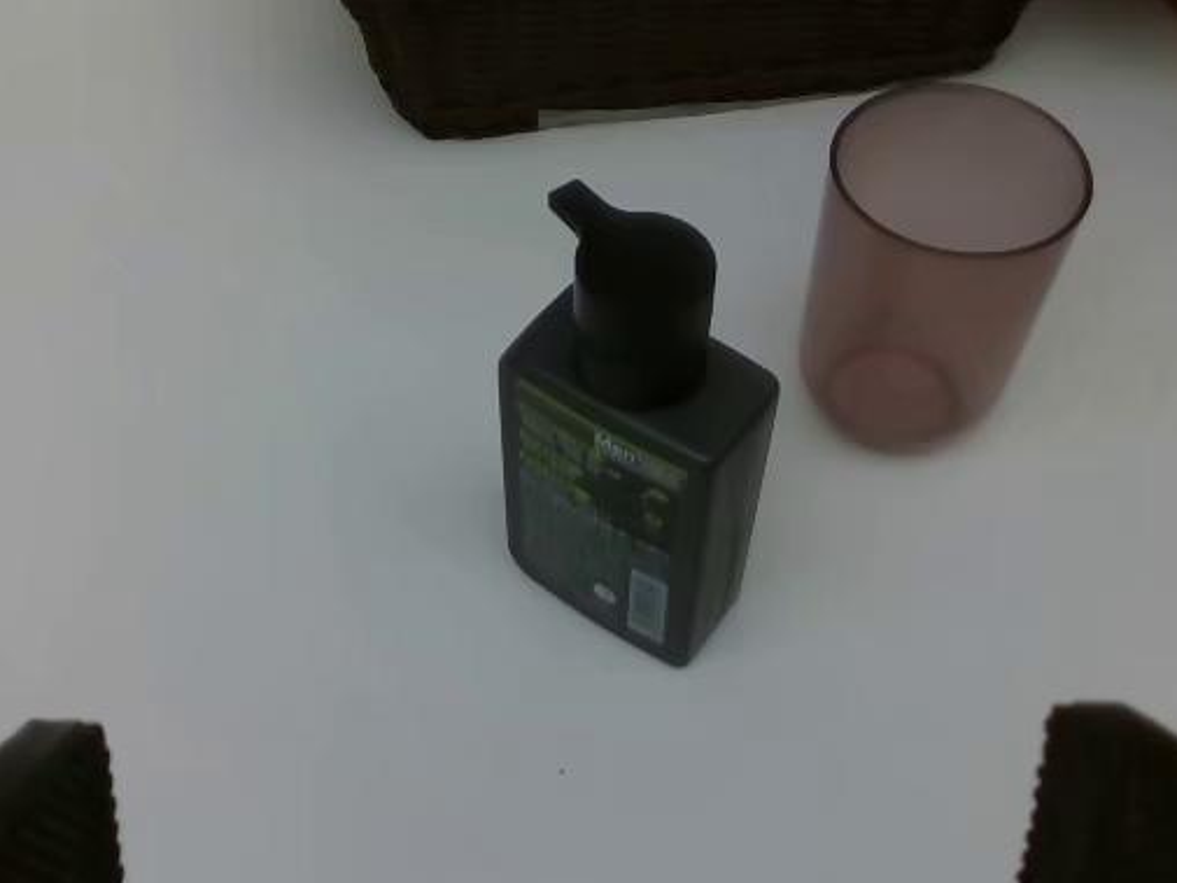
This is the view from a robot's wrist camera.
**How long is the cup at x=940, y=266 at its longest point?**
0.112 meters

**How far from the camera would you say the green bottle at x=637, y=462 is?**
0.330 meters

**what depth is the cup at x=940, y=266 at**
0.362 meters

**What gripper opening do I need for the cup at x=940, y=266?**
0.065 meters

